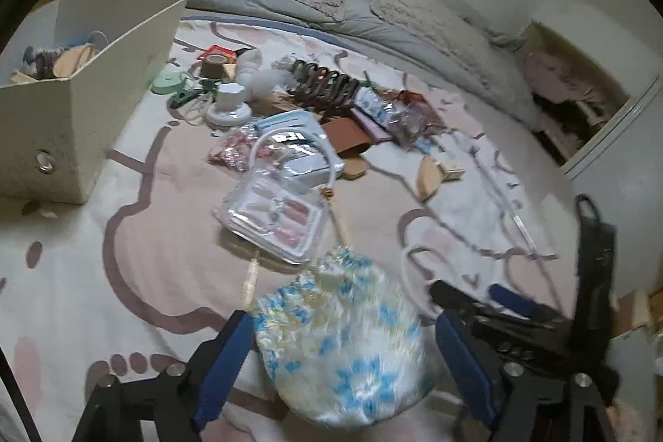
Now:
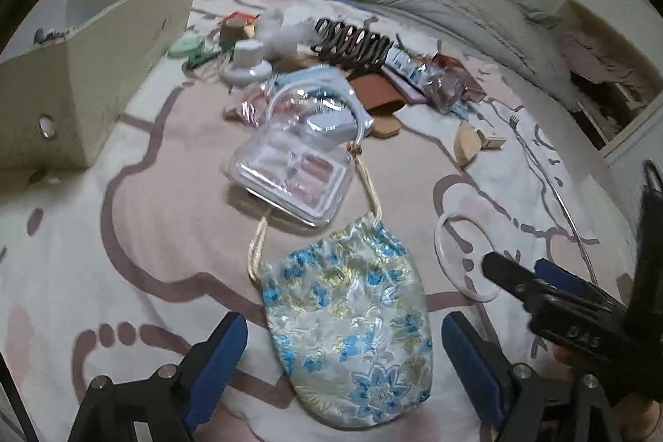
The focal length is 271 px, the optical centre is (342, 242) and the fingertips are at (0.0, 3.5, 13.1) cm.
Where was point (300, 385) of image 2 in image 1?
[293, 399]
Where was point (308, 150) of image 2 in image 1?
[288, 195]
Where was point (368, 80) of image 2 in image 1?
[339, 124]
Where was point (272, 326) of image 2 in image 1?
[263, 348]
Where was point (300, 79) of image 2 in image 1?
[278, 124]
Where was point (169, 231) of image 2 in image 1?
[169, 269]
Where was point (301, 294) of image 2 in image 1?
[286, 318]
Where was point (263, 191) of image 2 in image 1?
[251, 234]
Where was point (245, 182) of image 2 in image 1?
[234, 227]
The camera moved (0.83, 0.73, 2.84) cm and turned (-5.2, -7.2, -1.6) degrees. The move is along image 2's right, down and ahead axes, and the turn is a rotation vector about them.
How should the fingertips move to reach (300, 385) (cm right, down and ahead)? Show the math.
Same point in image 1: (293, 399)
Lens distortion: too large to triangulate
Estimated depth ≈ 12.0 cm
Right of the camera ≈ -2.0 cm
Down from the camera ≈ 7.1 cm
Offset = (right, down, depth) - fingertips = (-2.0, 7.1, 12.0) - (0.0, 3.5, 13.1) = (-2.0, 3.6, -1.1) cm
Between the fingers? no
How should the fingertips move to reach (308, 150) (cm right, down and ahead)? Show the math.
Same point in image 1: (288, 195)
Lens distortion: too large to triangulate
Estimated depth ≈ 18.7 cm
Right of the camera ≈ -2.4 cm
Down from the camera ≈ -6.7 cm
Offset = (right, down, depth) - fingertips = (-2.4, -6.7, 18.7) - (0.0, 3.5, 13.1) = (-2.4, -10.2, 5.6) cm
Between the fingers? no
